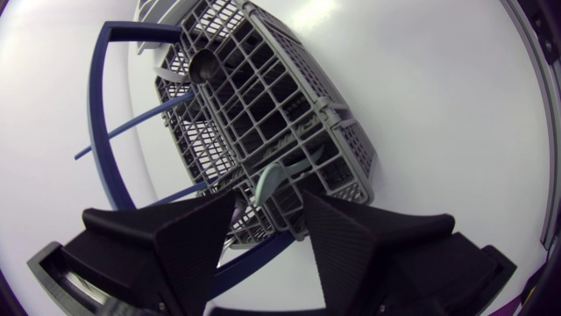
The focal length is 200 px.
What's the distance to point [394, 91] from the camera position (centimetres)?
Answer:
approximately 18.1 cm
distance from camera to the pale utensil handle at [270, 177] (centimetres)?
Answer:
approximately 11.6 cm
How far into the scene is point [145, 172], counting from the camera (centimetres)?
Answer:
approximately 53.7 cm
